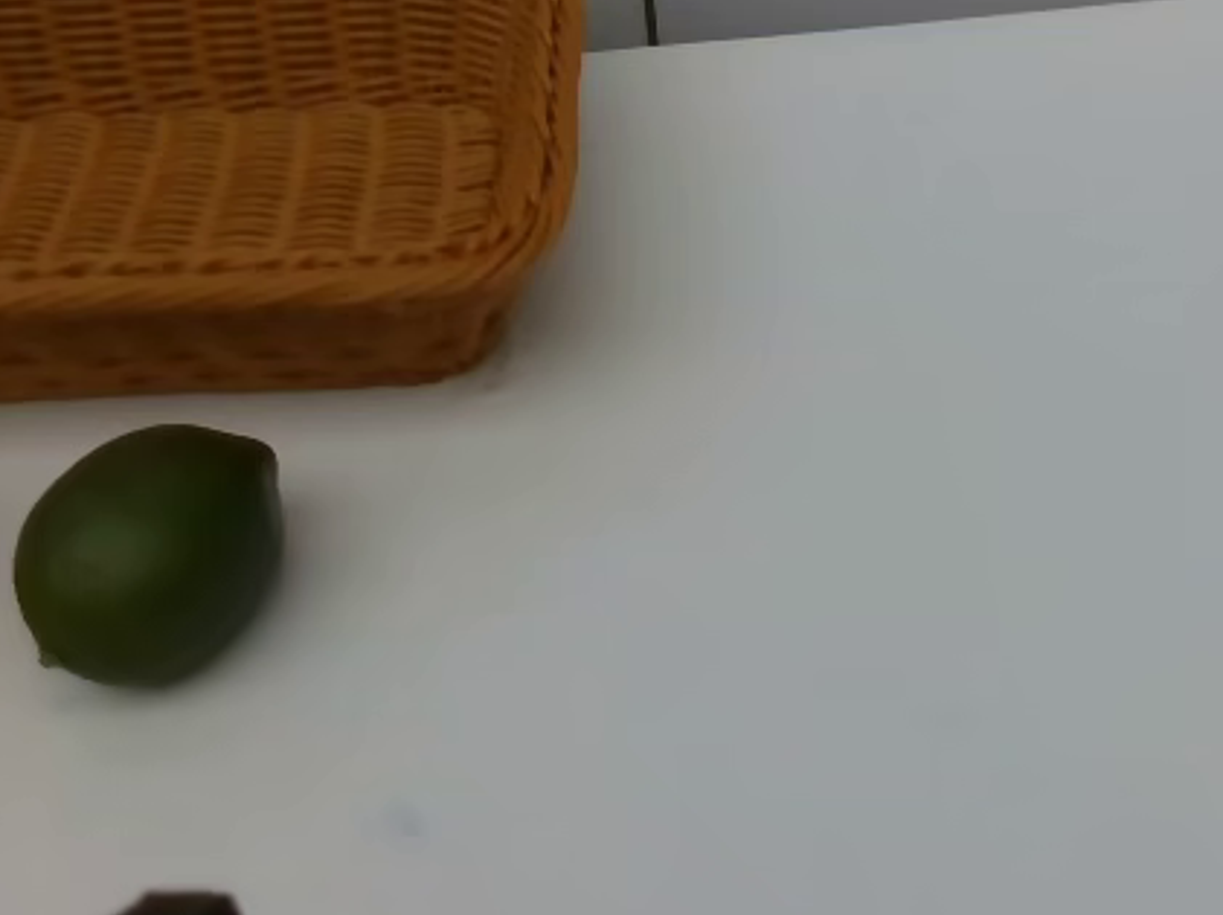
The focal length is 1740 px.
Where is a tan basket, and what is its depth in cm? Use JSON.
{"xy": [262, 155], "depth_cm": 62.8}
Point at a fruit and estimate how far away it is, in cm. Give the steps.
Location: (152, 547)
Edges: (148, 431), (148, 684)
Size in the image = 684 - 431 = 253 px
Actual size ~ 6.8 cm
Distance from the camera = focal length * actual size / size in the image = 1740 * 6.8 / 253 = 46.8 cm
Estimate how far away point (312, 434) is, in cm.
53.7
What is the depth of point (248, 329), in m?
0.514
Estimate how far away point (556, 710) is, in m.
0.462
